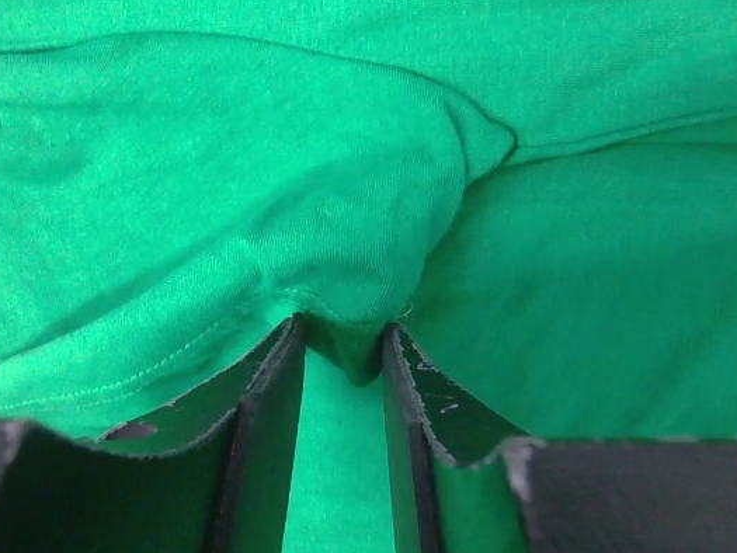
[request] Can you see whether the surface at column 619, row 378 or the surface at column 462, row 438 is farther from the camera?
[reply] The surface at column 619, row 378.
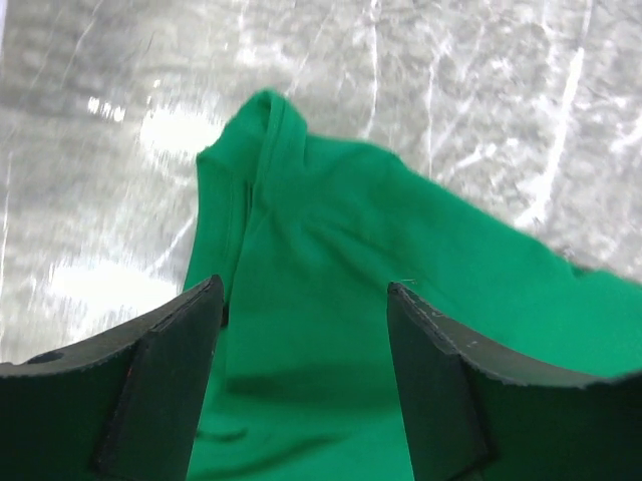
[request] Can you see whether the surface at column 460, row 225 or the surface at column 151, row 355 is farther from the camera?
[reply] The surface at column 460, row 225.
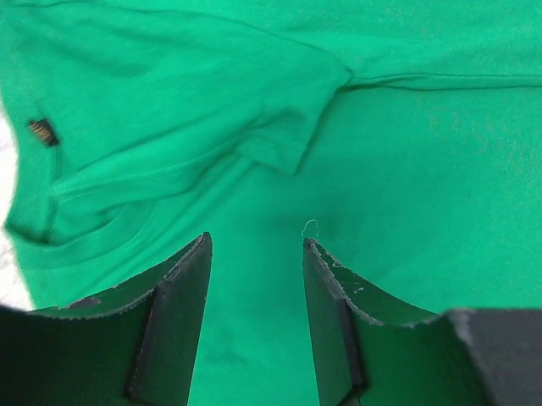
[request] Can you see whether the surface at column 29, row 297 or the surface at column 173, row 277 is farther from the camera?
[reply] The surface at column 29, row 297.
